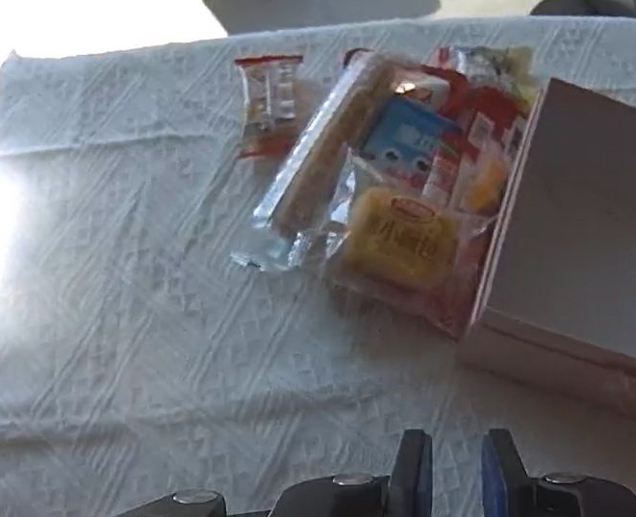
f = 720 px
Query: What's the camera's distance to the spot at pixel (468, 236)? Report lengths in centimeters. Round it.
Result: around 42 cm
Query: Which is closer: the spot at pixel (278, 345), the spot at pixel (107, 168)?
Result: the spot at pixel (278, 345)
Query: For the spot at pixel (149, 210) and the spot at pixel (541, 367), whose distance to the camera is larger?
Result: the spot at pixel (149, 210)
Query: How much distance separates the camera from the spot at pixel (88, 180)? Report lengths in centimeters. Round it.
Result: around 49 cm
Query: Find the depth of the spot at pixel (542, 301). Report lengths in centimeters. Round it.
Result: around 44 cm
